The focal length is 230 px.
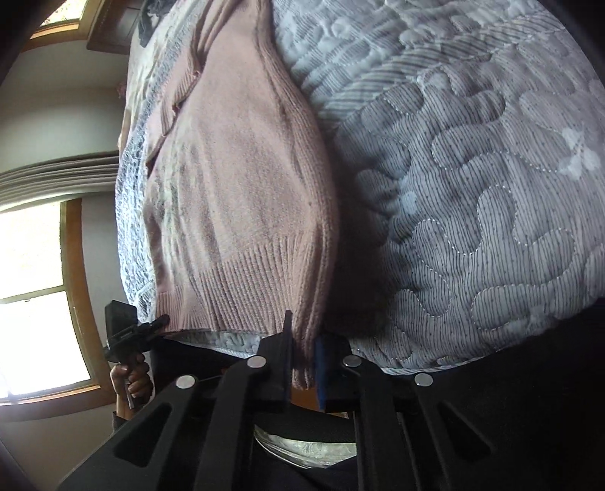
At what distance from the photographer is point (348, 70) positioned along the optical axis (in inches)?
3.42

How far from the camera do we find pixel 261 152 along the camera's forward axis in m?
0.142

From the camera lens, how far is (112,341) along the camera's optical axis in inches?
11.46

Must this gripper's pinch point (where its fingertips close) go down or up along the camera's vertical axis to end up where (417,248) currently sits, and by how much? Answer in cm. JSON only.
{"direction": "up", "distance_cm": 4.0}

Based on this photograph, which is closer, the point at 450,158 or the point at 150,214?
the point at 450,158

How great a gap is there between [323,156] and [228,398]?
0.366ft

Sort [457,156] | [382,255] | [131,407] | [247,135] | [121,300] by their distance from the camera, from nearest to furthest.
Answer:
1. [457,156]
2. [382,255]
3. [247,135]
4. [131,407]
5. [121,300]

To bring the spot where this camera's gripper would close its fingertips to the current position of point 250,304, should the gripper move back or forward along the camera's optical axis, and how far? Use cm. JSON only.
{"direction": "forward", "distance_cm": 5.5}

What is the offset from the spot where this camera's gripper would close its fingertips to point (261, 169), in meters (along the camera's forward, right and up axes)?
(0.016, -0.028, 0.096)

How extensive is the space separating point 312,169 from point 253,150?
64 mm

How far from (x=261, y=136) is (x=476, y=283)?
145 mm

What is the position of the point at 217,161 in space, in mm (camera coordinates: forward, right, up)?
(186, -76, 86)

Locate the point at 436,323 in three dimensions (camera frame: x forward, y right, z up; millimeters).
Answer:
(87, 58, -29)

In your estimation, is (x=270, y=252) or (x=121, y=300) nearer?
(x=270, y=252)

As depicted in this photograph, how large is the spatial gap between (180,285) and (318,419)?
269mm

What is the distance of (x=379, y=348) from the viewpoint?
120 mm

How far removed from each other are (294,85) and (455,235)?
0.120 meters

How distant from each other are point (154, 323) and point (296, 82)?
417 mm

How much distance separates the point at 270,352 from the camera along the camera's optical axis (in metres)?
0.091

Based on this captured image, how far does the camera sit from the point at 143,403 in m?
0.303

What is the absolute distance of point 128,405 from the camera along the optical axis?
281mm

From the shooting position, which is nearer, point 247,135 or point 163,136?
point 247,135

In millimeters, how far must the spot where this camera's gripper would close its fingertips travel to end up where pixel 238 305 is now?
91

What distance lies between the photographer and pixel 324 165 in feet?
0.354

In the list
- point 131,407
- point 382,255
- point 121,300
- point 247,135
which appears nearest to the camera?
point 382,255

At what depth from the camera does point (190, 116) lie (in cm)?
22.0

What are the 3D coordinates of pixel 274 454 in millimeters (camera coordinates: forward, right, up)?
(259, -43, -304)
